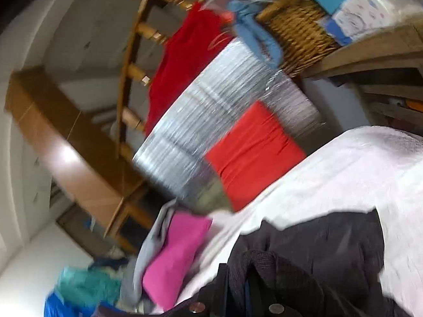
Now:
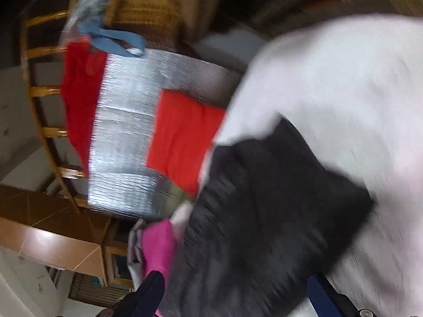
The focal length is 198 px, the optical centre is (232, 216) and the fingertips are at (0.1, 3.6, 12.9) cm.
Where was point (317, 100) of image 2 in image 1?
[401, 211]
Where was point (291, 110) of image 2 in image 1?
[376, 201]
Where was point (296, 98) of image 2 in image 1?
[383, 195]
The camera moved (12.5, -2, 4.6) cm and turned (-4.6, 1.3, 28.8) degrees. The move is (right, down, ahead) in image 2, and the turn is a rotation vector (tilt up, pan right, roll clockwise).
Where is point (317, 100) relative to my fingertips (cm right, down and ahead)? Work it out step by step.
In image 1: (401, 211)
Lens distortion: too large to triangulate
Estimated depth ≈ 19.5 cm
Right of the camera ≈ 10.4 cm
Down from the camera ≈ -14.3 cm
From the fingertips = (right, down, depth) - fingertips = (10.4, -14.3, 19.5) - (0.1, 3.6, 12.9) = (10.3, -17.9, 6.6) cm
Between the fingers? no
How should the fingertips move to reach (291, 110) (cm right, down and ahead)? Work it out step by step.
In image 1: (376, 201)
Lens distortion: too large to triangulate
Estimated depth ≈ 24.4 cm
Right of the camera ≈ 8.3 cm
Down from the camera ≈ -15.2 cm
From the fingertips = (right, down, depth) - fingertips = (8.3, -15.2, 24.4) - (0.1, 3.6, 12.9) = (8.2, -18.8, 11.5) cm
Between the fingers? no
